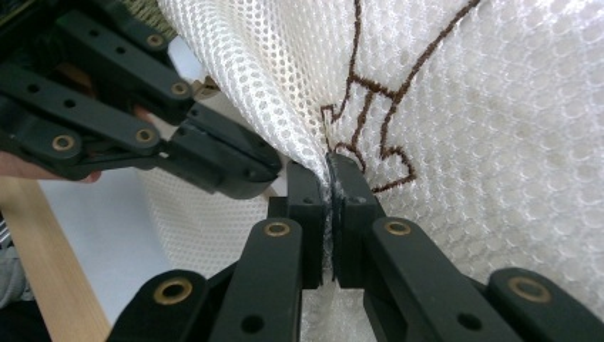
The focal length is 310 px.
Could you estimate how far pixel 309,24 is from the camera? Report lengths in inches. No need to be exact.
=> 5
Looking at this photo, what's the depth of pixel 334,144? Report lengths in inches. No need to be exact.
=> 5
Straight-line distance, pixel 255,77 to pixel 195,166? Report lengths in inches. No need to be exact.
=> 2
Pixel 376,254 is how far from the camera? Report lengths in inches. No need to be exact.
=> 3
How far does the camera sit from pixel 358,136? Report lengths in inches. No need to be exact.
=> 5
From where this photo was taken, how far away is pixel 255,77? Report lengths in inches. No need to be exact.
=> 4
